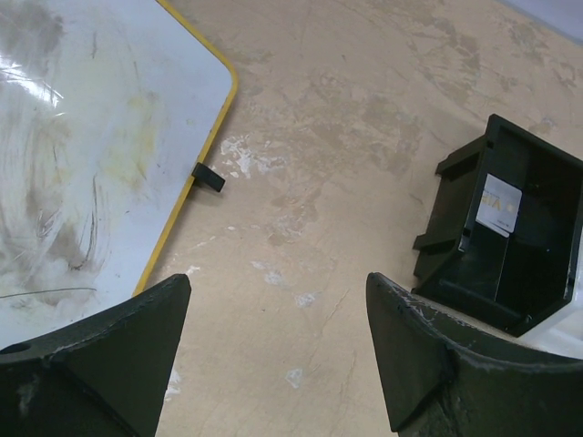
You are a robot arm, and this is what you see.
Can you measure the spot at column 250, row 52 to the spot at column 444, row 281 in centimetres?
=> Just about 30.1 centimeters.
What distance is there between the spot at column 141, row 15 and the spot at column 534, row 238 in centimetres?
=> Around 42.2 centimeters.
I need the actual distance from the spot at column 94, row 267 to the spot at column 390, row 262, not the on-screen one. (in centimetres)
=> Somewhere around 26.6 centimeters.
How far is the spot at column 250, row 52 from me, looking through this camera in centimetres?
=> Its depth is about 37.3 centimeters.
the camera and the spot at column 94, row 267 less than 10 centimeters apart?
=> No
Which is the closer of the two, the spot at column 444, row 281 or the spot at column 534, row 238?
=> It's the spot at column 444, row 281.
